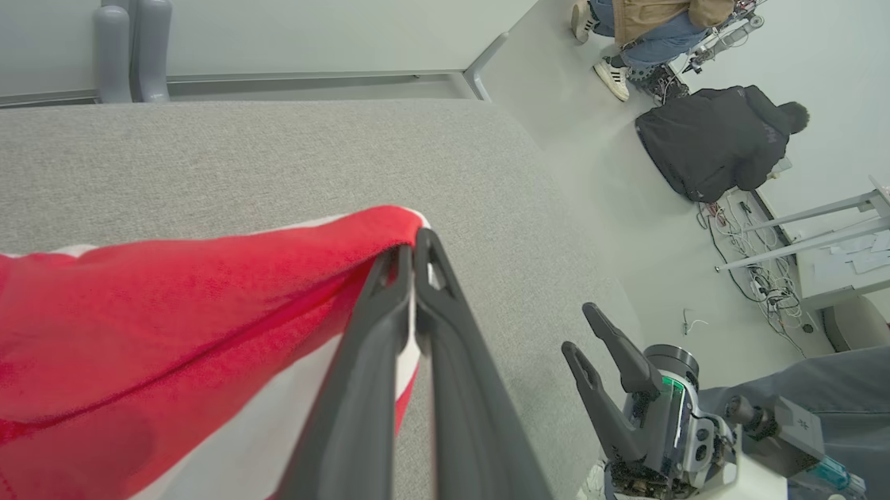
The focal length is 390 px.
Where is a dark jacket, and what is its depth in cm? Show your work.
Location: (714, 135)
Endpoints: (701, 91), (735, 186)
Span in pixels = √((735 - 701)² + (186 - 91)²) = 101 px
Physical span ≈ 44.9 cm
Depth = focal length · physical span / span in pixels = 390 · 44.9 / 101 = 173.4 cm
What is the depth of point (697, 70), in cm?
224.6
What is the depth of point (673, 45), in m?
1.655
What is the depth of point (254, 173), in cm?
31.4
